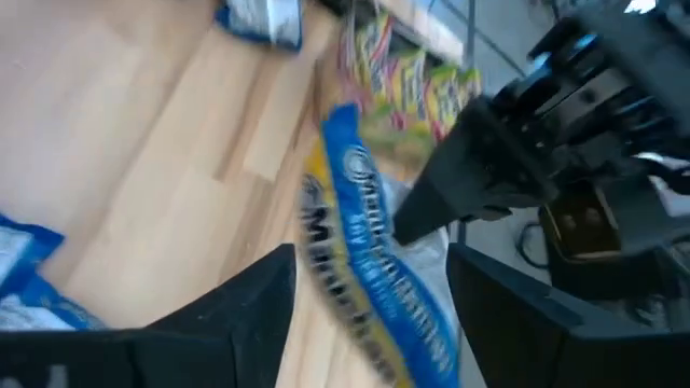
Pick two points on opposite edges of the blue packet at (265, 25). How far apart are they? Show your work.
Physical size ≈ 9.7 cm
Opposite edges: (222, 25), (301, 25)
Size in pixels = 301 - 222 = 79 px
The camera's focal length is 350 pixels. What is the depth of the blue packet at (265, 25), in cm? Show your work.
Depth = focal length · physical size / size in pixels = 350 · 9.7 / 79 = 43.0 cm
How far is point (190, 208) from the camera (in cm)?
34.2
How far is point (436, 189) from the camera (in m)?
0.185
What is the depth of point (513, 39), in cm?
301.9
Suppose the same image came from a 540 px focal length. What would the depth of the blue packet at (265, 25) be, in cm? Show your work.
Depth = focal length · physical size / size in pixels = 540 · 9.7 / 79 = 66.3 cm
